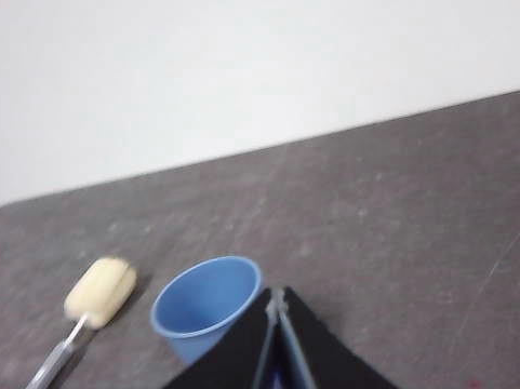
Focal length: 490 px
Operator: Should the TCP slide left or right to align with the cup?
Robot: left
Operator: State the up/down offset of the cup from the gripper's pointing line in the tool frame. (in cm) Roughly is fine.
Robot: 14 down
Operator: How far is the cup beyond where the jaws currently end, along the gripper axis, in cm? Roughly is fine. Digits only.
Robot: 22
